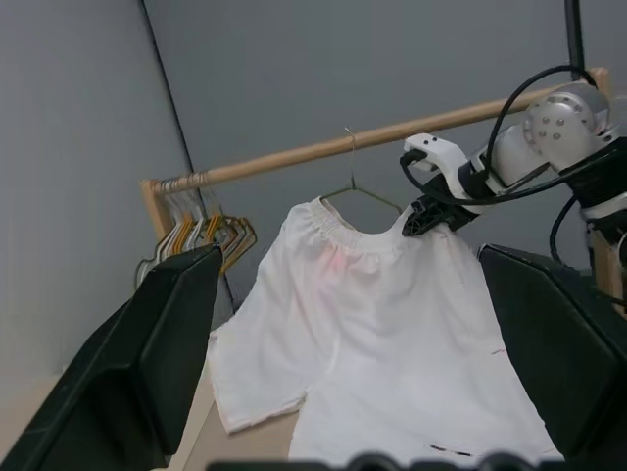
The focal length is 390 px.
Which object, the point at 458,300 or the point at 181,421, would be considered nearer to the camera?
the point at 181,421

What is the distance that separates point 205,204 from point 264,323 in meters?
0.26

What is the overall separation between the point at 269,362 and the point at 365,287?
0.550 feet

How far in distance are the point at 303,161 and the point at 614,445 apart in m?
0.57

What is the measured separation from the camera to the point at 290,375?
1.683 ft

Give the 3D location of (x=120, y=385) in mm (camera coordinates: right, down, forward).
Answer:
(-30, 24, 60)

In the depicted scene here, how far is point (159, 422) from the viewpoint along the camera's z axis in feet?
0.22

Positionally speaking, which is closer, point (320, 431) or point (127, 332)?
point (127, 332)

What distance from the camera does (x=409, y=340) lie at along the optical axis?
484mm

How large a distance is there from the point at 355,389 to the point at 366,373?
1.08 inches

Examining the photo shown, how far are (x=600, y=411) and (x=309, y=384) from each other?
1.534 ft

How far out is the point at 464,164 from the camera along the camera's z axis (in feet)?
1.39

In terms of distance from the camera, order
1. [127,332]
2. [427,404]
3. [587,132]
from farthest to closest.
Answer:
[427,404] → [587,132] → [127,332]

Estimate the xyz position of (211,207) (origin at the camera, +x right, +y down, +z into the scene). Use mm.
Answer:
(-183, -52, 697)

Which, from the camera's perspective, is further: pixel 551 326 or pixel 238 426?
pixel 238 426

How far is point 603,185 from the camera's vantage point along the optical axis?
33.2 cm

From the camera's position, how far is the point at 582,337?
0.217 feet

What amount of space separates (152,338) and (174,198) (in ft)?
2.13

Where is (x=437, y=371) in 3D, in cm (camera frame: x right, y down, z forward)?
(14.5, 15.7, 44.6)

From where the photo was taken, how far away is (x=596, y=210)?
1.137ft

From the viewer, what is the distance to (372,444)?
388mm

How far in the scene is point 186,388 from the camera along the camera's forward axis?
0.249 feet

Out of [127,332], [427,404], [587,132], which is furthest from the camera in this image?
[427,404]
